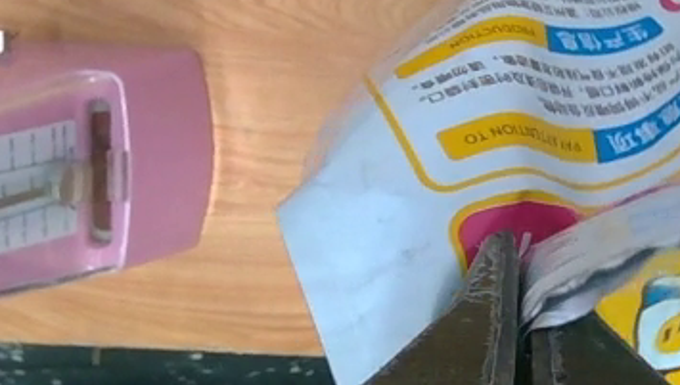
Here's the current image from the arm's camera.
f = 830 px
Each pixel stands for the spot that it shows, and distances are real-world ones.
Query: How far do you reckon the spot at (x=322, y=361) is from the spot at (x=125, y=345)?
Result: 9.3 centimetres.
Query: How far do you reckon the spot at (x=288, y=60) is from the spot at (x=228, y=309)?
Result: 12.2 centimetres.
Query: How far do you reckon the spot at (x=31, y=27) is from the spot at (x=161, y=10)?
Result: 5.9 centimetres.
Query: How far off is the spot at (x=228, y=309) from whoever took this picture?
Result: 41.7 centimetres.
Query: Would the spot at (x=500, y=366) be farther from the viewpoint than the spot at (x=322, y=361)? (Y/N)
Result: N.
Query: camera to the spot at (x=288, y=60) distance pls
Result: 38.9 centimetres.
